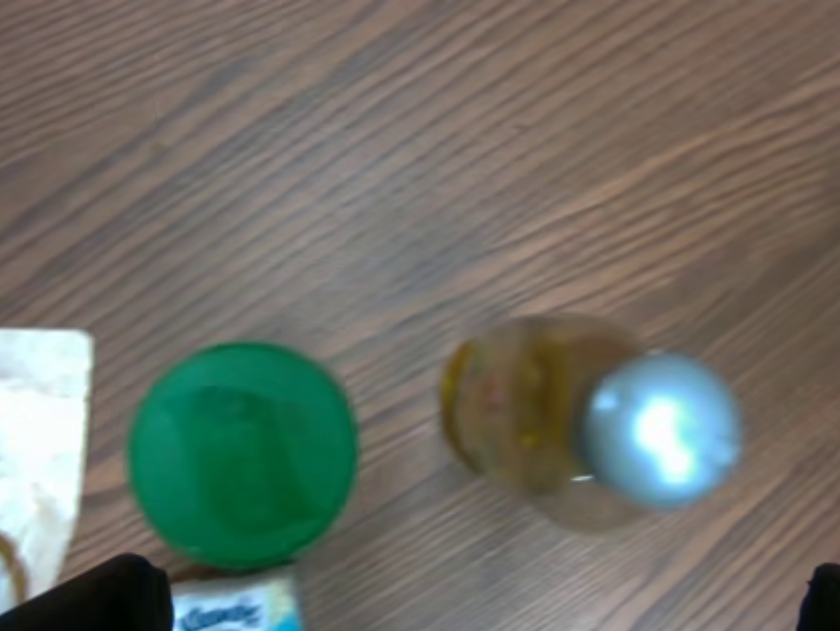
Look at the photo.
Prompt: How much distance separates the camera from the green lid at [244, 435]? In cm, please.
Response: About 18.9 centimeters.

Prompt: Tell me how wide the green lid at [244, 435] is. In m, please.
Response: Just about 0.063 meters.

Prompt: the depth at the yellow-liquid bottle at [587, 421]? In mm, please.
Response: The yellow-liquid bottle at [587, 421] sits about 132 millimeters away.

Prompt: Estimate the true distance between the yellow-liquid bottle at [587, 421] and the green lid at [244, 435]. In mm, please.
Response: It's about 107 millimeters.

